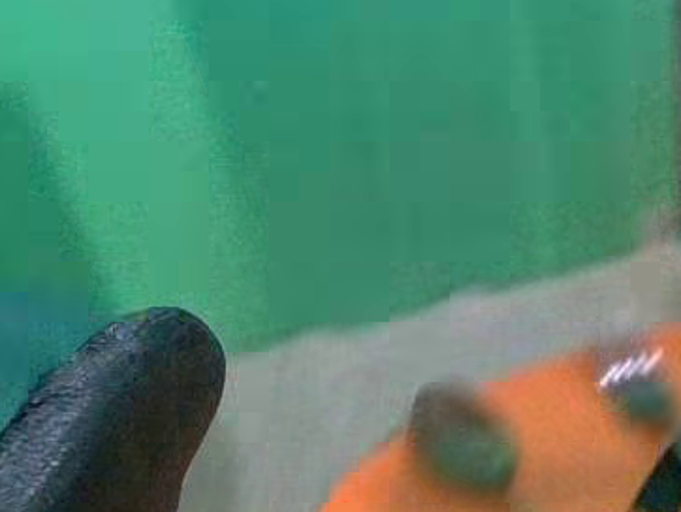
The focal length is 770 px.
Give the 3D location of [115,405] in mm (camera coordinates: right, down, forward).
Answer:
(-22, 14, 75)

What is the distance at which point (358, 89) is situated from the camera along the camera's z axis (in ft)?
1.304

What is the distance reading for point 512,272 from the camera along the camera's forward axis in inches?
17.43

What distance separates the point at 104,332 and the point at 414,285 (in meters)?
0.358

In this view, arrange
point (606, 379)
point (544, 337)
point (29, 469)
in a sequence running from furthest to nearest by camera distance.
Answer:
point (544, 337)
point (606, 379)
point (29, 469)

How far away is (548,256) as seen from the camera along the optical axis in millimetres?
440

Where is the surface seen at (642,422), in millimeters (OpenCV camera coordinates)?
(116, 64, 284)

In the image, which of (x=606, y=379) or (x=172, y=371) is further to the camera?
(x=606, y=379)

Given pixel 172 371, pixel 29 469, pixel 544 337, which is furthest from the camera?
pixel 544 337

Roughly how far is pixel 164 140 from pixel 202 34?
0.186 ft

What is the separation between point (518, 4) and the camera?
38.5cm

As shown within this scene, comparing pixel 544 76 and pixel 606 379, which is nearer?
pixel 606 379

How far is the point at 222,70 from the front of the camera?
390mm

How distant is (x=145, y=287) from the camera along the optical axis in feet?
1.422

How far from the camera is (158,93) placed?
1.289 feet

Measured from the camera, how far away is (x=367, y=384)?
0.384 m

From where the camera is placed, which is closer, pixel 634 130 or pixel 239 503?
pixel 239 503

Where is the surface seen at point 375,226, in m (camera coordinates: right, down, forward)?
(0.020, -0.016, 0.428)

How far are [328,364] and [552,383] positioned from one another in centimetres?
13.8

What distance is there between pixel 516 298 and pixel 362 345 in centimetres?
9.1

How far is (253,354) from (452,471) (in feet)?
0.618

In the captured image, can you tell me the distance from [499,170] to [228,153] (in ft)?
0.479

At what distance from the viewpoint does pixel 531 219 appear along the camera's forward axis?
0.433 meters
